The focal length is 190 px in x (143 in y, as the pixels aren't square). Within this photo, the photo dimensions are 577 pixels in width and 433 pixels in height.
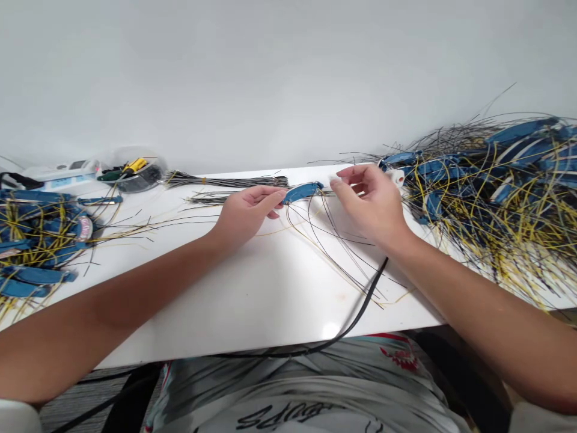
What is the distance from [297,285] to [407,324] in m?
0.144

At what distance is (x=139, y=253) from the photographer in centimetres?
27.7

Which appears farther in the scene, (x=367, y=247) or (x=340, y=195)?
(x=367, y=247)

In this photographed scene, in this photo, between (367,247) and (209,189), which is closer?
(367,247)

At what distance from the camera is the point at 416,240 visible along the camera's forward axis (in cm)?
24.6

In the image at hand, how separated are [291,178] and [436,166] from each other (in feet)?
0.918

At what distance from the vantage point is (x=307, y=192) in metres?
0.311

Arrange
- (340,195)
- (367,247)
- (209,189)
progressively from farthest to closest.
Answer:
(209,189) > (367,247) > (340,195)

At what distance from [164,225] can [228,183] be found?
16.0 centimetres

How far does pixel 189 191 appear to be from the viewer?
0.361 m

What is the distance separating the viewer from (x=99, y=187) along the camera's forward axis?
0.329 metres

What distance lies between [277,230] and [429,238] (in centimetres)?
25.1

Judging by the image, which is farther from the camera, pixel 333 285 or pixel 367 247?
pixel 367 247

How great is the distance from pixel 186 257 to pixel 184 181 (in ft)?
0.732

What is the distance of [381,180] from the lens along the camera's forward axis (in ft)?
0.838

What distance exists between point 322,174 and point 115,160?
0.463m

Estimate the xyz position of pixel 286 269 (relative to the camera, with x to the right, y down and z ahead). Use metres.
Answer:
(-0.005, 0.102, 0.277)

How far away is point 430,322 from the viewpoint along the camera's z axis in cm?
25.7

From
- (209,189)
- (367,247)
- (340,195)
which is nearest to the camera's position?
(340,195)

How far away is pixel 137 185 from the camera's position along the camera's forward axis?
33.6 centimetres

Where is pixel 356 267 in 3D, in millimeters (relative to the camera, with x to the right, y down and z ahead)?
(98, 100, 290)

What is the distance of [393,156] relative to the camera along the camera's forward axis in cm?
43.5

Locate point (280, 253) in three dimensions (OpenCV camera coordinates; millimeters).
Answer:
(-14, 75, 290)
